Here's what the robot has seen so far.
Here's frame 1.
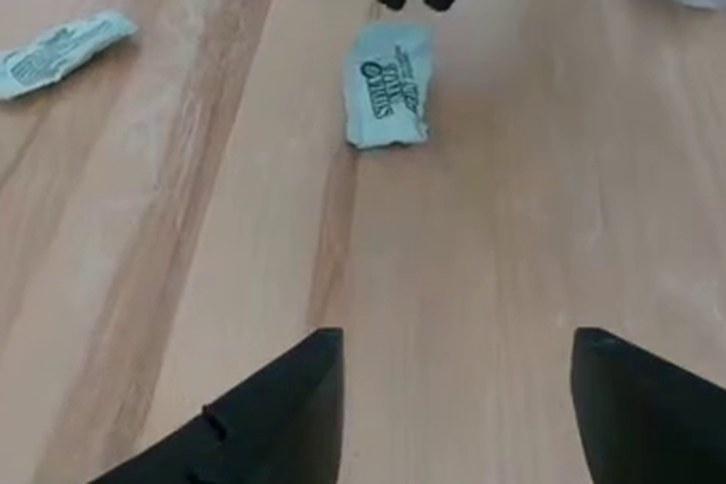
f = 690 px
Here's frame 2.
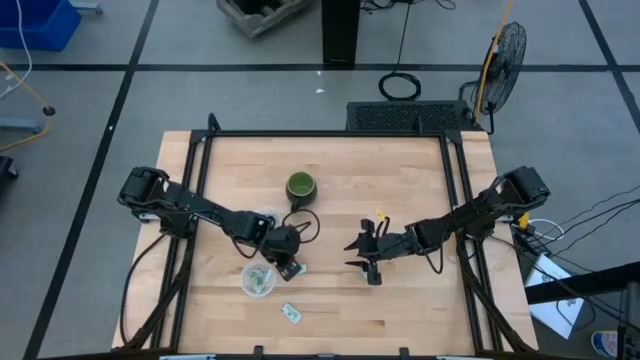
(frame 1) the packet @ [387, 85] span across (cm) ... 3.1
